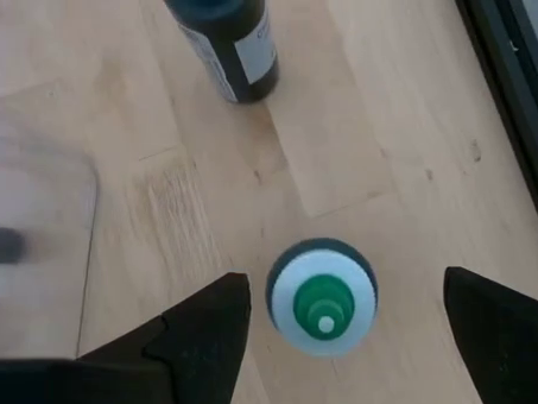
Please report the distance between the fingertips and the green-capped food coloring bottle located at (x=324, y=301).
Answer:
1.9 centimetres
